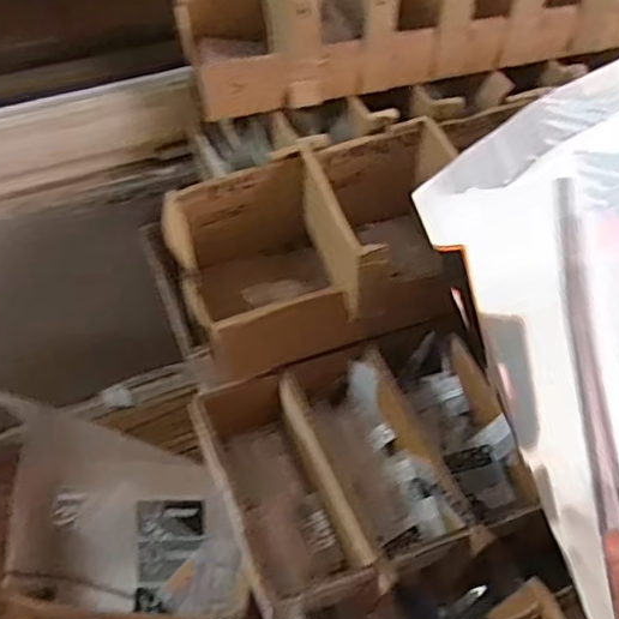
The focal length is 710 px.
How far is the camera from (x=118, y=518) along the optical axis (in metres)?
0.64

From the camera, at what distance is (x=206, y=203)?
49.5 cm

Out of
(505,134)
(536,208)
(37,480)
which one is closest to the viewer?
(536,208)

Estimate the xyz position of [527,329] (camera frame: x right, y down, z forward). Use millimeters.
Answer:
(103, 10, 340)

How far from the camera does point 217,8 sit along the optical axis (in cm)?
51.7

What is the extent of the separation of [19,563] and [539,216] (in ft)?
1.68

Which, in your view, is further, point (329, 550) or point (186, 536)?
point (186, 536)

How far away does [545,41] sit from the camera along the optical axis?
54.7 cm

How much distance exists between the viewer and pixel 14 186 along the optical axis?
56.8 cm

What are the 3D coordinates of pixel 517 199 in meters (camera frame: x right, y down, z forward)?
(0.094, -0.049, 0.330)

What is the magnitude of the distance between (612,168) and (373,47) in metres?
0.18

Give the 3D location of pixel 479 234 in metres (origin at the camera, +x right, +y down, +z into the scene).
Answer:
(0.083, -0.036, 0.354)

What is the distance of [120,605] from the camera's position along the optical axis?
2.056 feet

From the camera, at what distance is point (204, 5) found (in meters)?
0.52

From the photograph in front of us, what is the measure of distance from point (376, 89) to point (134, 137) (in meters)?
0.19

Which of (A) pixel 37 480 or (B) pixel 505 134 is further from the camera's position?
(A) pixel 37 480

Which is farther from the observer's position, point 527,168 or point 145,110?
point 145,110

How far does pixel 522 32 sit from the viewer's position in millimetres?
532

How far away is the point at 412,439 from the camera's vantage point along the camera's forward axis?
483mm

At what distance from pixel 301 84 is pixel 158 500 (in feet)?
1.26

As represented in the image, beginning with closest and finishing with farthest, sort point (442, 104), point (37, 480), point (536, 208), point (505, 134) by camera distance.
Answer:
1. point (536, 208)
2. point (505, 134)
3. point (442, 104)
4. point (37, 480)

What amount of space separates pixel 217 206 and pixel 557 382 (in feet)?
0.88

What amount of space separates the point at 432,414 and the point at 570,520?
192 millimetres
